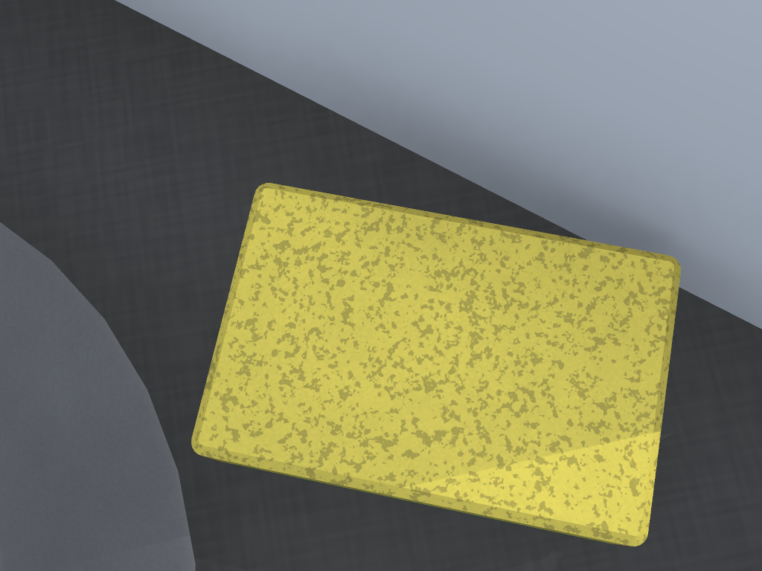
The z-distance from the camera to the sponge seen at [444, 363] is 18 centimetres.
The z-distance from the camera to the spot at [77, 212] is 22 centimetres.
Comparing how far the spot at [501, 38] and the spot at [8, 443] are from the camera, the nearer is the spot at [501, 38].
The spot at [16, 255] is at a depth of 20 centimetres.
